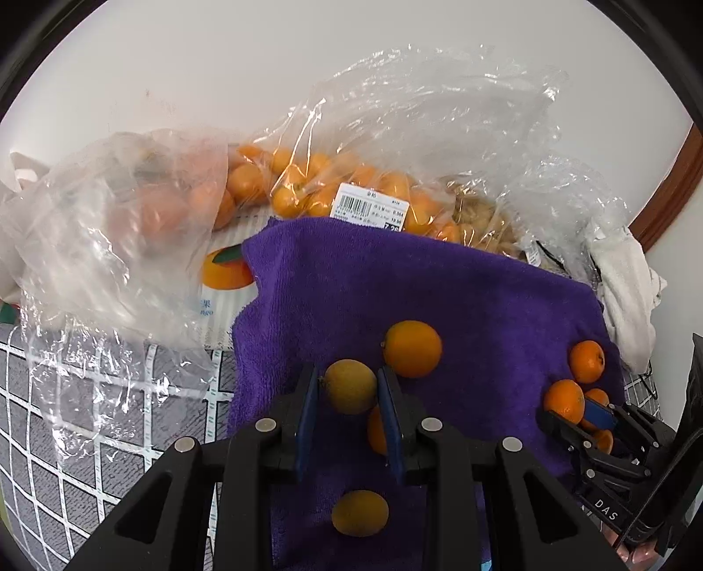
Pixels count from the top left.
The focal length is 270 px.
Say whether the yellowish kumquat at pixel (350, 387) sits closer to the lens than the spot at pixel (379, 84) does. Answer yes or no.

Yes.

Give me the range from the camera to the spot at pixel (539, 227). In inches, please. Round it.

Around 9 inches.

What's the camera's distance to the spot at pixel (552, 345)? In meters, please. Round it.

Around 0.20 meters.

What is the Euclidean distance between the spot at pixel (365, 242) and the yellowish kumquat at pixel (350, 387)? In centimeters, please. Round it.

Around 10 centimeters.

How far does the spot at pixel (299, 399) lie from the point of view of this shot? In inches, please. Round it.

Around 4 inches.

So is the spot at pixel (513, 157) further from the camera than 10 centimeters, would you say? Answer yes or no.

Yes.

